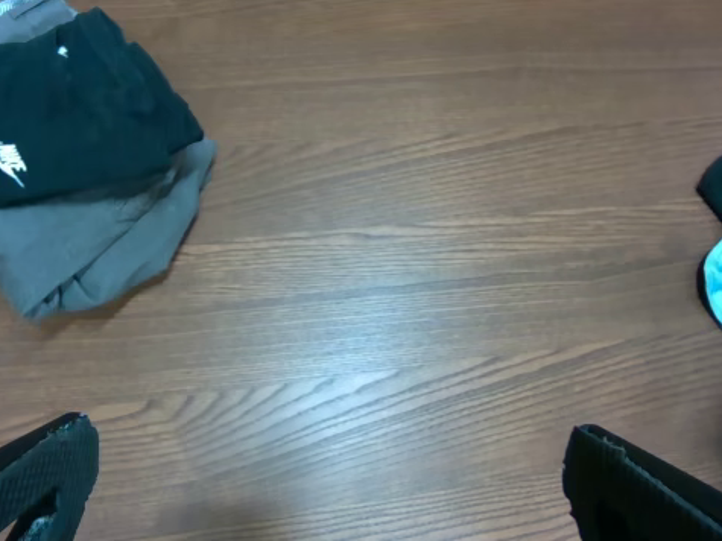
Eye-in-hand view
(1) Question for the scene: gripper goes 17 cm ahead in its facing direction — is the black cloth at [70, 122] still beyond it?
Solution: Yes.
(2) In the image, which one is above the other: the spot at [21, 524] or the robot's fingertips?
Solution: The robot's fingertips.
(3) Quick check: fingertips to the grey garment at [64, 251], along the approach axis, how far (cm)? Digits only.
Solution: 32.3
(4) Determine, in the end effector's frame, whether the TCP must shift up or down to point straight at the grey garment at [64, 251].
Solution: down
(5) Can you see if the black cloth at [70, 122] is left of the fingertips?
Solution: Yes.
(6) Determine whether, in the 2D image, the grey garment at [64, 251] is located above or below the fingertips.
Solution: Above.
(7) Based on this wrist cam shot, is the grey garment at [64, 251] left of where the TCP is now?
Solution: Yes.
